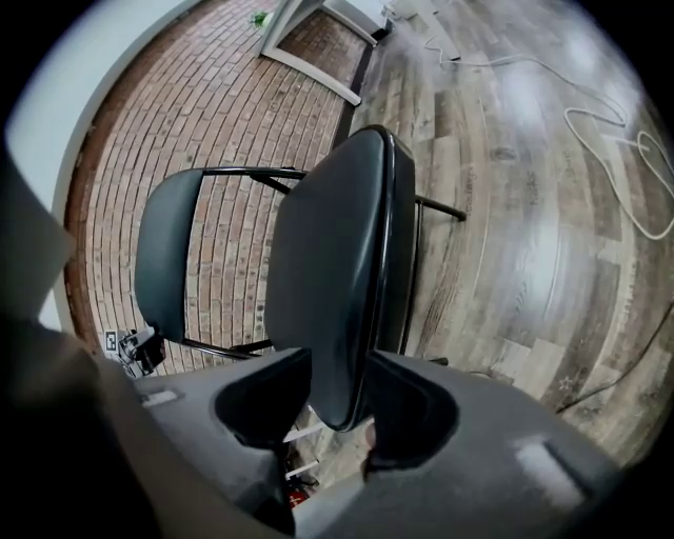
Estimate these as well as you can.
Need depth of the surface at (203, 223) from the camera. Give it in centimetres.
Depth: 57.8 centimetres.
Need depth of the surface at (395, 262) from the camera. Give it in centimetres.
Depth: 13.0 centimetres.
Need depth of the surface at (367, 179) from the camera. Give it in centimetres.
Depth: 13.6 centimetres.
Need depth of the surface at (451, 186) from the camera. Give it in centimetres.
Depth: 41.2 centimetres.
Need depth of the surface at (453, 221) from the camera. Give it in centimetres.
Depth: 40.9 centimetres.
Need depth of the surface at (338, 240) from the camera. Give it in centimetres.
Depth: 15.7 centimetres.
